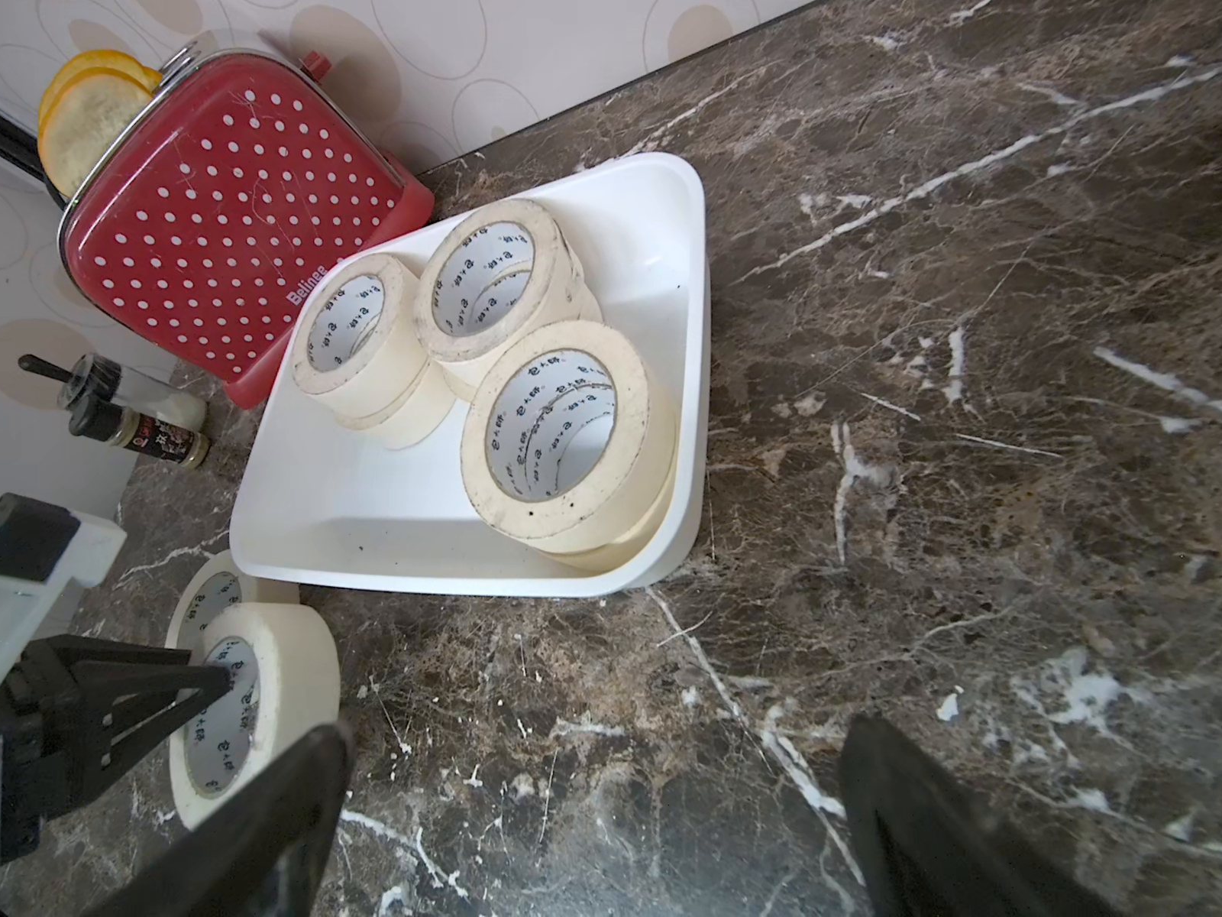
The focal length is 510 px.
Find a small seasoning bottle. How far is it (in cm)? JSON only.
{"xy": [115, 425], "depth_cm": 50.8}
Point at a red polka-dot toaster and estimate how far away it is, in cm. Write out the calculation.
Pixel: (242, 186)
Endpoints: (128, 327), (332, 104)
Apparent size = sqrt((332 - 128)^2 + (327 - 104)^2) = 302 px
Real size: about 24.3 cm
Depth = focal length * real size / apparent size = 510 * 24.3 / 302 = 41.0 cm
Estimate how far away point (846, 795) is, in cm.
9.6
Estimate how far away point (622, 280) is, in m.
0.374
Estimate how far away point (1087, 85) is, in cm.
27.8
